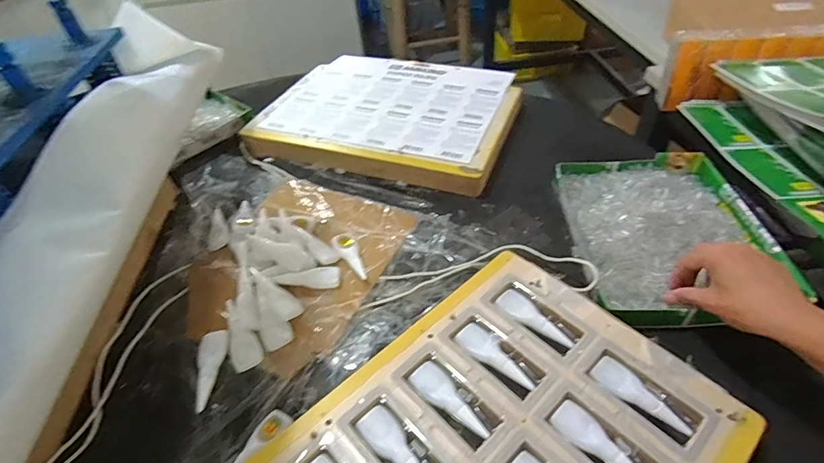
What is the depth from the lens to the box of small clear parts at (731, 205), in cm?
55.4
